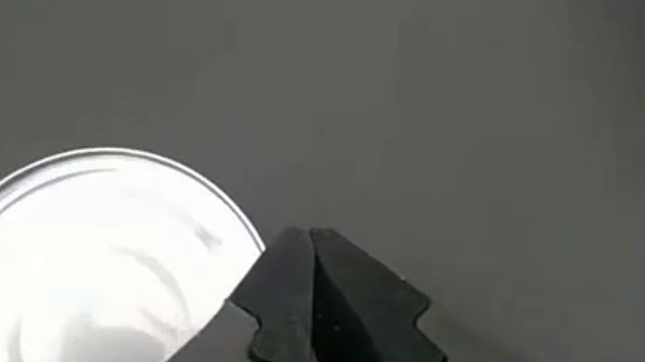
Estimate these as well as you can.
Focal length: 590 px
Comparing point 324,192 and point 178,276, the smaller distance from the camera belongs to point 178,276.
The camera sees point 8,30 at a depth of 8.3 in.
The camera's distance to point 317,245 comes out to 3.8 in.
From where the picture was taken, point 176,46 is about 8.4 in away.
Comparing point 103,361 and point 399,86, the more distant object is point 399,86.
